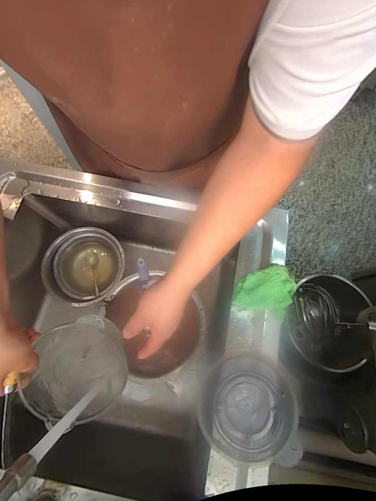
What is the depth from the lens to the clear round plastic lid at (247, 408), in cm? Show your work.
Opposite edges: (249, 354), (249, 464)
True size across the view ≈ 19.7 cm
Size in pixels = 464 - 354 = 110 px
Focal length ≈ 240 px
Distance = focal length · true size / size in pixels = 240 · 19.7 / 110 = 43.0 cm
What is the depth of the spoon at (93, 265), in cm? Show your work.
Opposite edges: (90, 249), (98, 298)
True size across the view ≈ 14.4 cm
Size in pixels = √((98 - 90)² + (298 - 249)²) = 50 px
Distance = focal length · true size / size in pixels = 240 · 14.4 / 50 = 69.1 cm
